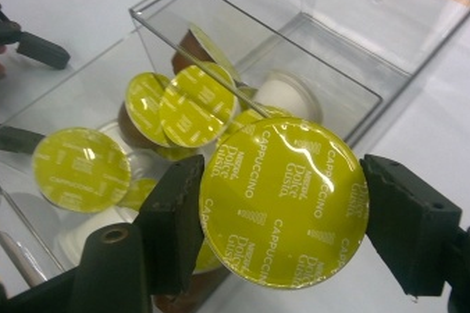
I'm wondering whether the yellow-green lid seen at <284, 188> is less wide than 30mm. No.
